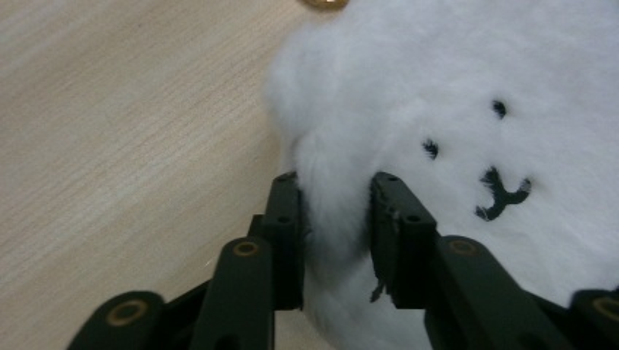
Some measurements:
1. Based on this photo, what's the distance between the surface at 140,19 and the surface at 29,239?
3.3 in
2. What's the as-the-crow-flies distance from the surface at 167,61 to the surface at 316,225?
3.1 in
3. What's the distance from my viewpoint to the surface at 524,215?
4.6 in
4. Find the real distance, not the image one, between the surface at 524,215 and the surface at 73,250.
6.2 in
